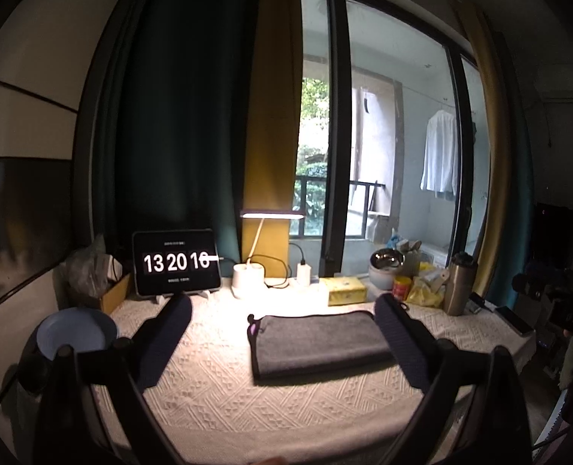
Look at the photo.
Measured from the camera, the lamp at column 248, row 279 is 66 cm away.
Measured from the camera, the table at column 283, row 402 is 29 cm away.
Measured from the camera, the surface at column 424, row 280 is 62 cm away.
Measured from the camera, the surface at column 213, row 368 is 35 cm away.
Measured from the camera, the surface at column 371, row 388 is 31 cm away.
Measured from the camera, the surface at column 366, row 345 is 41 cm away.
